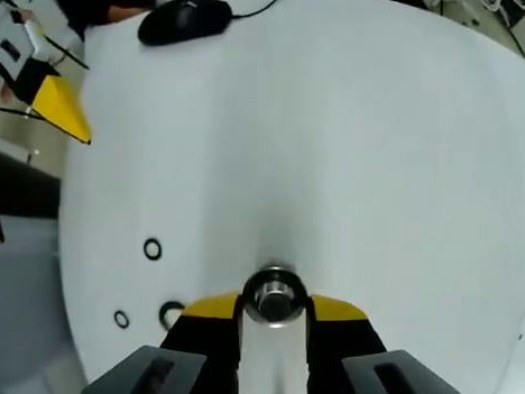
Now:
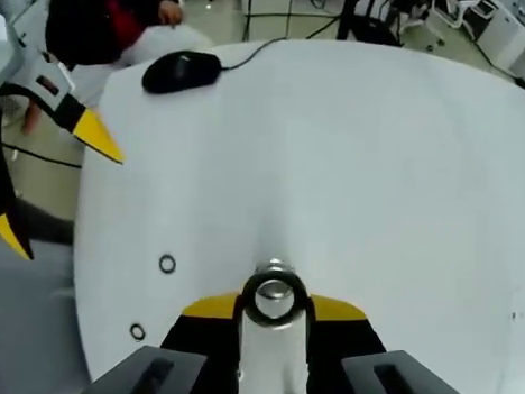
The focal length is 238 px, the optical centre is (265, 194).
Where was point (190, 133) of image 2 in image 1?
[189, 91]
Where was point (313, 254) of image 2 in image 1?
[327, 253]
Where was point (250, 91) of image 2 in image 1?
[267, 44]
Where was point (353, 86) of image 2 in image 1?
[392, 51]
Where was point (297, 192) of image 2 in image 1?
[316, 174]
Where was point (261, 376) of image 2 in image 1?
[252, 380]
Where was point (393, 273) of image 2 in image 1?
[414, 283]
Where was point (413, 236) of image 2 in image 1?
[443, 241]
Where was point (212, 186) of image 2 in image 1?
[211, 159]
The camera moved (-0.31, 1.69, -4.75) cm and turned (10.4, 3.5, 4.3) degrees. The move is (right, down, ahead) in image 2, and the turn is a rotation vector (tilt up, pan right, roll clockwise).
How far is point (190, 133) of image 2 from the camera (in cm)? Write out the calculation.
Same point in image 1: (189, 91)
Lens distortion: too large to triangulate
Estimated depth ≈ 25.7 cm
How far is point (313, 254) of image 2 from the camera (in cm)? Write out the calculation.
Same point in image 1: (327, 253)
Lens distortion: small
Without the rotation = (327, 253) rotated by (-10.4, -3.5, -4.3) degrees = (321, 296)
Shift in y = 296 − 254 = 42 px
Pixels from centre = 296 − 194 = 102 px
Depth = (focal length × move down − pixels from centre × move ahead) / shift = (238 × 1.69 − 102 × (-4.75)) / 42 = (402.22 − (-484.5)) / 42 = 886.72 / 42 = 21.1 cm
